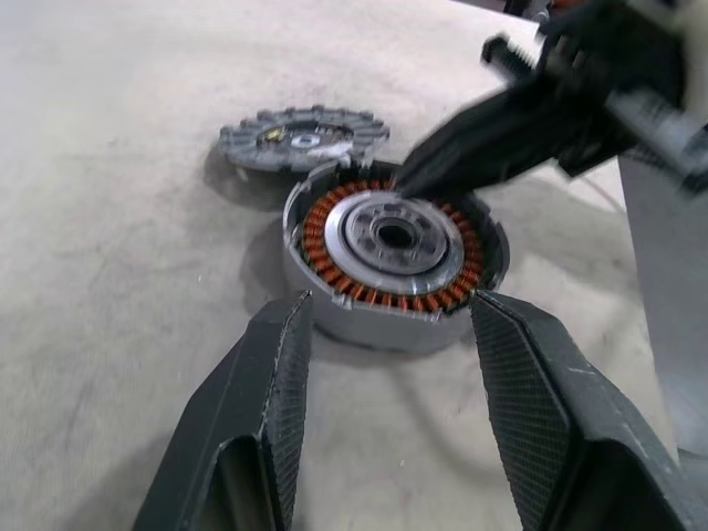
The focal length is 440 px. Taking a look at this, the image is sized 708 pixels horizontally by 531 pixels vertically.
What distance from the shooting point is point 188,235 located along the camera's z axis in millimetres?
199

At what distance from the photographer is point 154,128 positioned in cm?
24.9

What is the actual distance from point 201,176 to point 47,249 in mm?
79

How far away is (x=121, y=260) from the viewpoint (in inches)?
7.23

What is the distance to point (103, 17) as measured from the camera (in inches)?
12.78

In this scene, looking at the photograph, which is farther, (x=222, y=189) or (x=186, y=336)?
(x=222, y=189)

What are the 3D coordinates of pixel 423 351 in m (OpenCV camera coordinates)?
(0.027, 0.033, 0.170)

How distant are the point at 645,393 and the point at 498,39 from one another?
6.86 inches

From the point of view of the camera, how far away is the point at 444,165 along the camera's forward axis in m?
0.158

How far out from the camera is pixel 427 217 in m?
0.191

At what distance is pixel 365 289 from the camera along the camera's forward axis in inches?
6.38

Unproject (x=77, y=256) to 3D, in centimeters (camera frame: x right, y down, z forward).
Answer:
(-11.6, -0.4, 18.2)

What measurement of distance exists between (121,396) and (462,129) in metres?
0.151

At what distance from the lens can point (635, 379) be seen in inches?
7.03

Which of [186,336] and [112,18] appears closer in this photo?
[186,336]

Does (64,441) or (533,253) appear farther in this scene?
(533,253)

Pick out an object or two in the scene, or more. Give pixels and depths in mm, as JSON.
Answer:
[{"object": "housing", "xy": [392, 259], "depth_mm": 172}]
